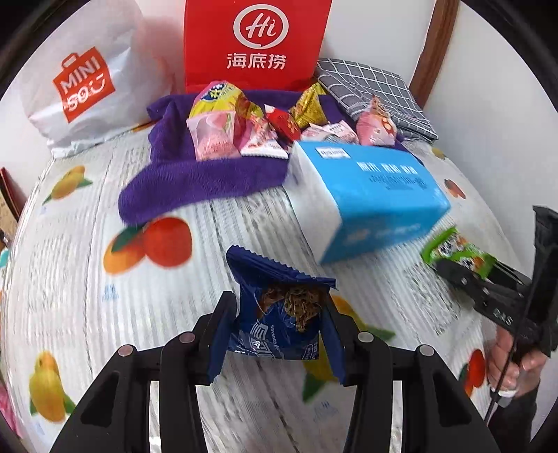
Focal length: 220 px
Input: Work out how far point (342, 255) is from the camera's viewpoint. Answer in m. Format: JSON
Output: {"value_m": 0.163}
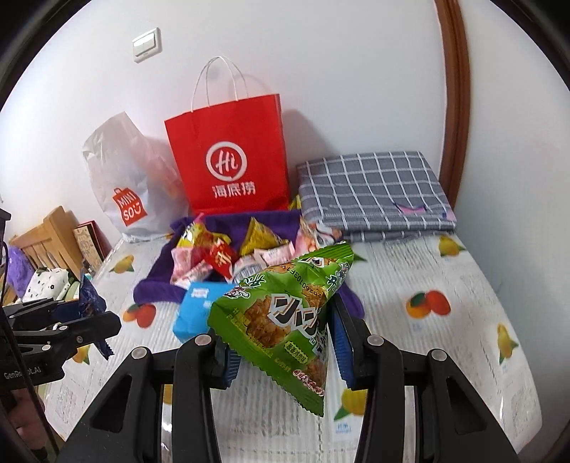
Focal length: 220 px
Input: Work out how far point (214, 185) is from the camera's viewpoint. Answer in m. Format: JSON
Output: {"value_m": 0.436}
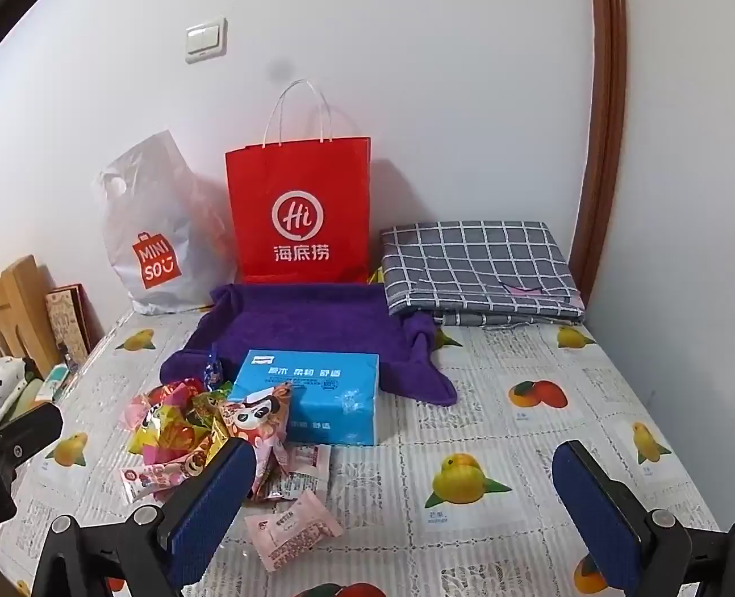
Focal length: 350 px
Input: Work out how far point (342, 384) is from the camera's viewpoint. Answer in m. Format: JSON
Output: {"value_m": 0.343}
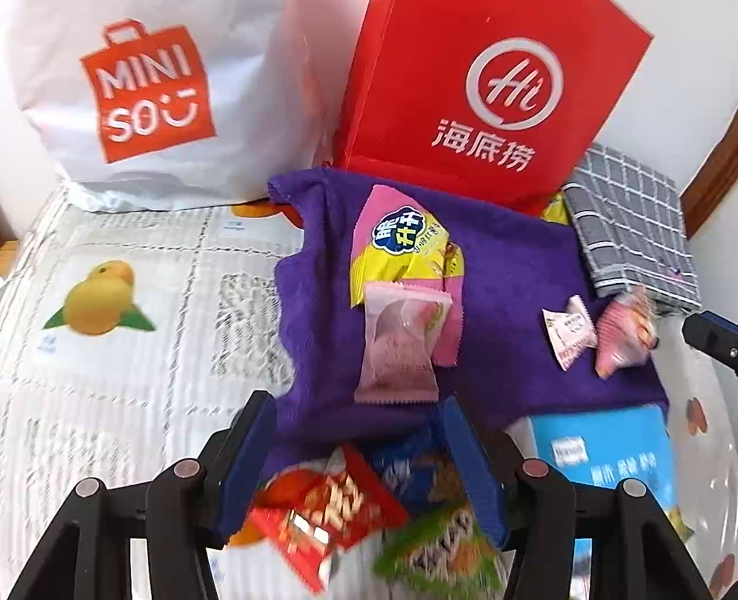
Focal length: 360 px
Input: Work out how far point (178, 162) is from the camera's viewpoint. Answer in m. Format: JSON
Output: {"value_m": 0.216}
